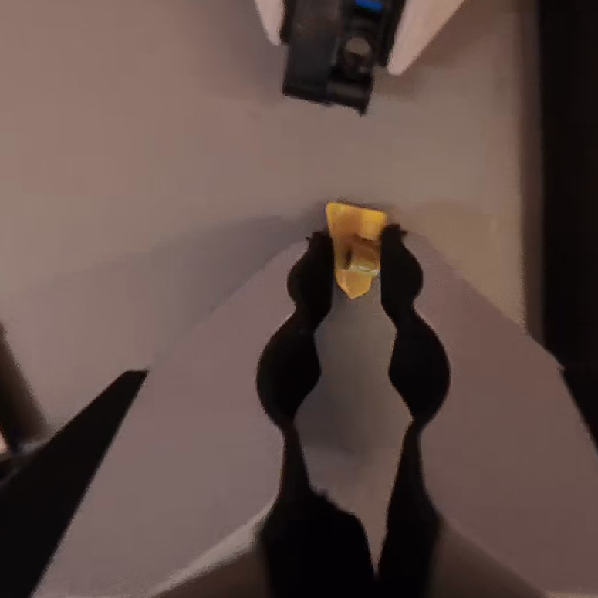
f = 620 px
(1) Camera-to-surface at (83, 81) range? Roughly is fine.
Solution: 14 cm.
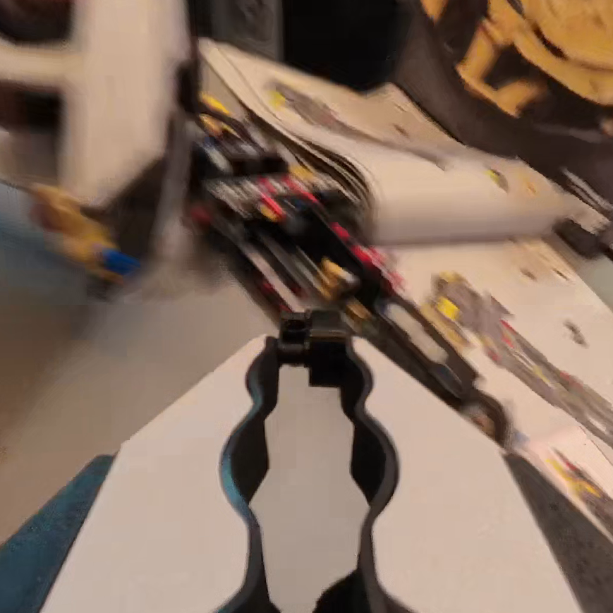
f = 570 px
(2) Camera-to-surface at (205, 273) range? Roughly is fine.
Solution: 29 cm.
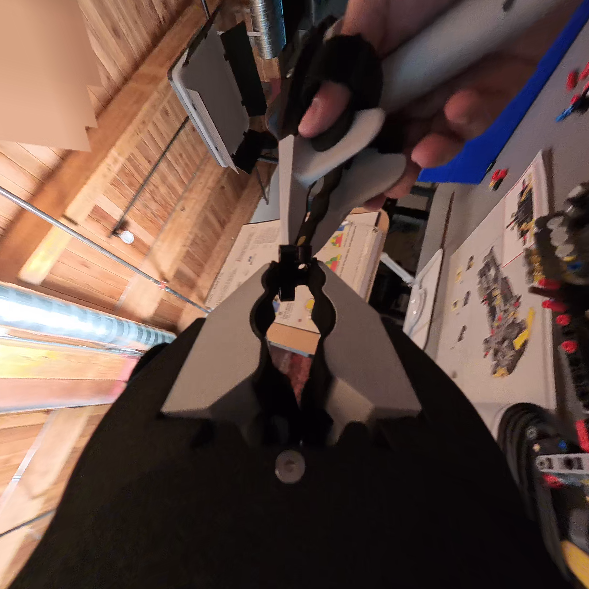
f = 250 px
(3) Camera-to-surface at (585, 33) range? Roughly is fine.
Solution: 25 cm.
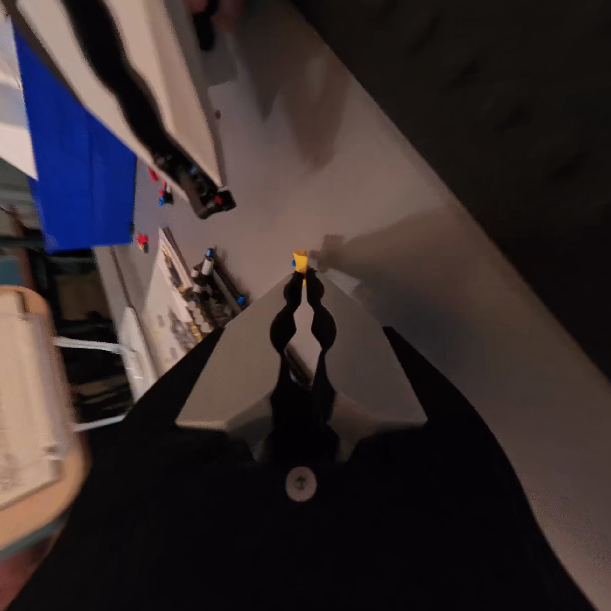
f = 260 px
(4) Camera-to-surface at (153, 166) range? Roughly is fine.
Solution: 12 cm.
